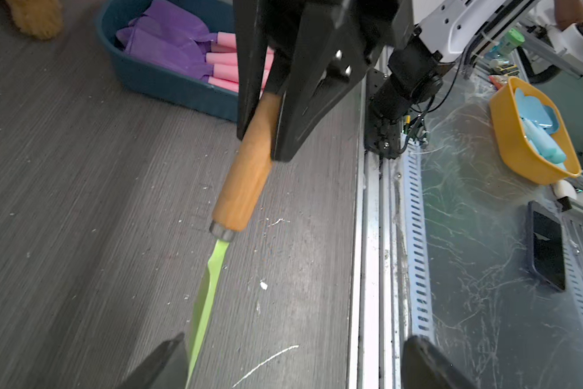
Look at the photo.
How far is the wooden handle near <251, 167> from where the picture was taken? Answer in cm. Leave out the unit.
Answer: 16.4
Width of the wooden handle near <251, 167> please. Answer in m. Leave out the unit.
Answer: 0.021
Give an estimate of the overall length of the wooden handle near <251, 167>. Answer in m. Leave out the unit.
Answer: 0.075
